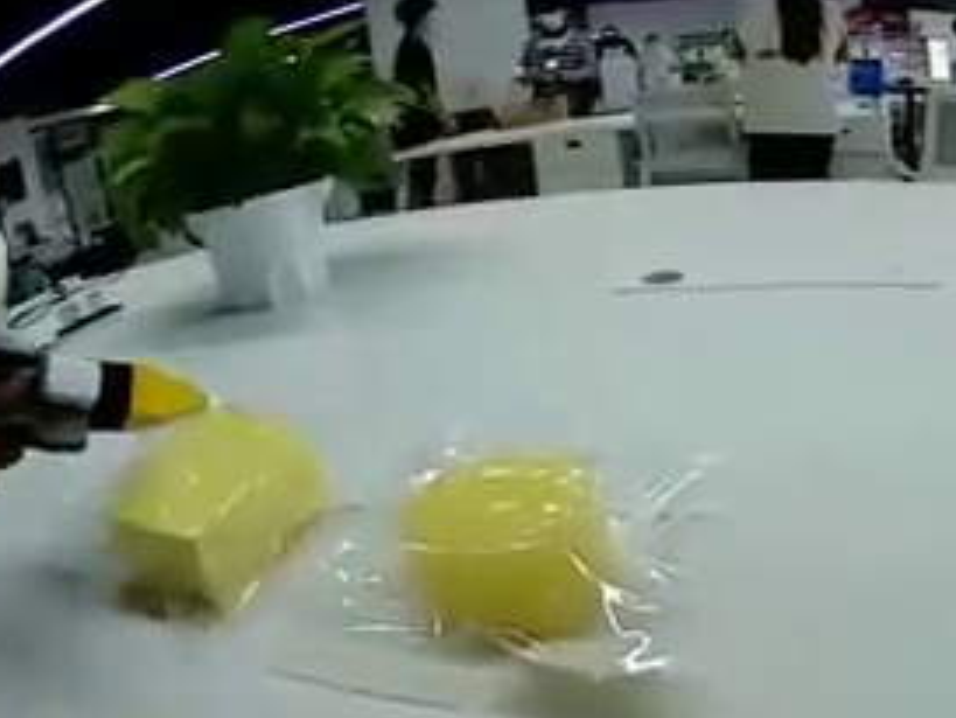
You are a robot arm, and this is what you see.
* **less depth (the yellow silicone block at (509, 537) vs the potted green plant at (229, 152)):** The yellow silicone block
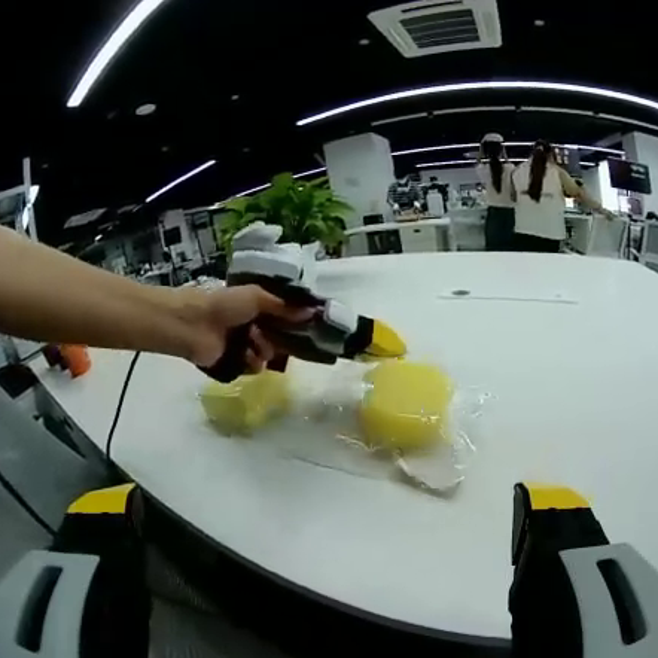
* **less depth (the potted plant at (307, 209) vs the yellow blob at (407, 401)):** The yellow blob
